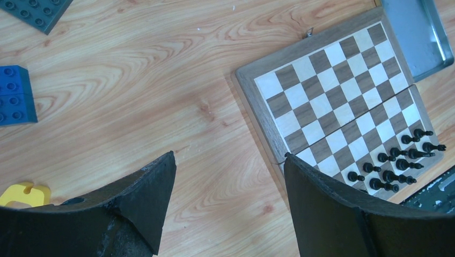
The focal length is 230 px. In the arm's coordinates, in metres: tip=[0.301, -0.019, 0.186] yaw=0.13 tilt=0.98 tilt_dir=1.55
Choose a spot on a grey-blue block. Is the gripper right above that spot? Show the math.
Grey-blue block: pixel (40, 13)
Going straight down, the gripper lands at: (201, 152)
Error right in the picture ≈ -0.195 m
Error up in the picture ≈ 0.163 m
Picture right, in the arm's axes = (cos(yaw), sin(yaw)) = (cos(0.13), sin(0.13)) = (0.992, 0.130)
Picture up, in the arm's axes = (-sin(yaw), cos(yaw)) = (-0.130, 0.992)
Move = error right × picture right + error up × picture up = -0.195 × (0.992, 0.130) + 0.163 × (-0.130, 0.992) = (-0.215, 0.136) m
Goal = tip + move = (0.301, -0.019) + (-0.215, 0.136) = (0.086, 0.117) m
Distance to move = √((-0.215)² + 0.136²) = 0.254 m
Lined up (within 0.02 m)? 0.254 ≥ 0.02, so no
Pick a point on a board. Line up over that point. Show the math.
Board: pixel (332, 99)
Going straight down, the gripper lands at: (201, 152)
Error right in the picture ≈ 0.193 m
Error up in the picture ≈ 0.081 m
Picture right, in the arm's axes = (cos(yaw), sin(yaw)) = (cos(0.13), sin(0.13)) = (0.992, 0.130)
Picture up, in the arm's axes = (-sin(yaw), cos(yaw)) = (-0.130, 0.992)
Move = error right × picture right + error up × picture up = 0.193 × (0.992, 0.130) + 0.081 × (-0.130, 0.992) = (0.181, 0.105) m
Goal = tip + move = (0.301, -0.019) + (0.181, 0.105) = (0.482, 0.086) m
Distance to move = √(0.181² + 0.105²) = 0.209 m
Lined up already (within 0.02 m)? 0.209 ≥ 0.02, so no
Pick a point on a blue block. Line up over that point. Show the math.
Blue block: pixel (14, 78)
Going straight down, the gripper lands at: (201, 152)
Error right in the picture ≈ -0.209 m
Error up in the picture ≈ 0.080 m
Picture right, in the arm's axes = (cos(yaw), sin(yaw)) = (cos(0.13), sin(0.13)) = (0.992, 0.130)
Picture up, in the arm's axes = (-sin(yaw), cos(yaw)) = (-0.130, 0.992)
Move = error right × picture right + error up × picture up = -0.209 × (0.992, 0.130) + 0.080 × (-0.130, 0.992) = (-0.218, 0.052) m
Goal = tip + move = (0.301, -0.019) + (-0.218, 0.052) = (0.083, 0.033) m
Distance to move = √((-0.218)² + 0.052²) = 0.224 m
Lined up already (within 0.02 m)? 0.224 ≥ 0.02, so no
